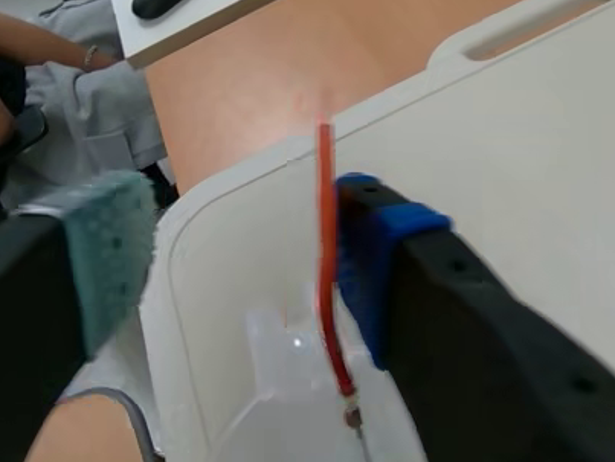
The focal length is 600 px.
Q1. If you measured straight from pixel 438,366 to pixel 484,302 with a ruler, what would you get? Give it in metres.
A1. 0.012 m

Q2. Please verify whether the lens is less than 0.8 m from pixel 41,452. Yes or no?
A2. yes

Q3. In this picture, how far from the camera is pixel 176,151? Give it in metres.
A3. 0.678 m

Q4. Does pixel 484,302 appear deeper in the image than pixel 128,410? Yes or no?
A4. no

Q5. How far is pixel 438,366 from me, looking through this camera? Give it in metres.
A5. 0.076 m

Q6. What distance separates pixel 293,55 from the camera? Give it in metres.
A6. 0.701 m

